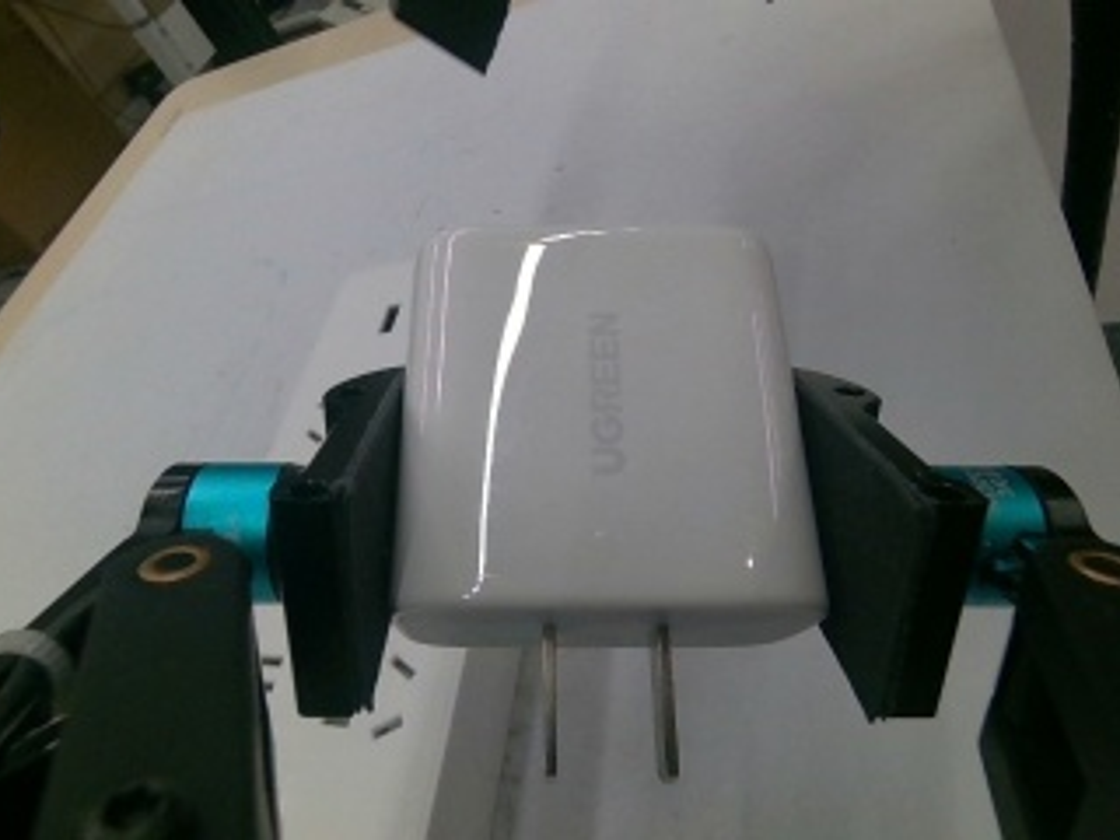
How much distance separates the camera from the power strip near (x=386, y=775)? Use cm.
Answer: 16.0 centimetres
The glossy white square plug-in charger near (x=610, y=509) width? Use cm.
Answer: 4.8 centimetres
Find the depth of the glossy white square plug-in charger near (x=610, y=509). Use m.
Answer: 0.089 metres
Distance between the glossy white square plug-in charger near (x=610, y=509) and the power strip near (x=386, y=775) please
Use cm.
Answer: 10.4 centimetres
